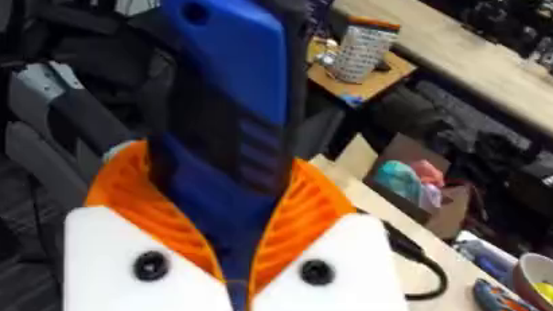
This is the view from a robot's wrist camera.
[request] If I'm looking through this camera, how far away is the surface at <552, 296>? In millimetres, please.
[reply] It's 895 mm away.
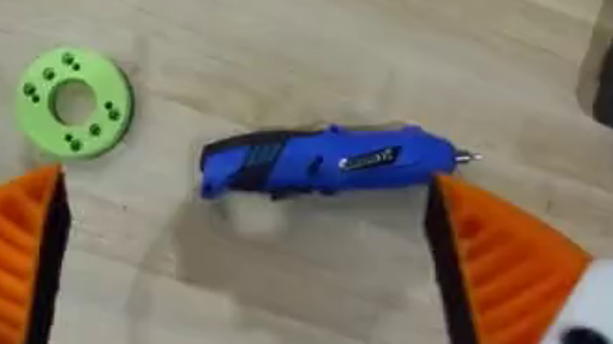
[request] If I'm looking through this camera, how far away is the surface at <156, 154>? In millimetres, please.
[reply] It's 547 mm away.
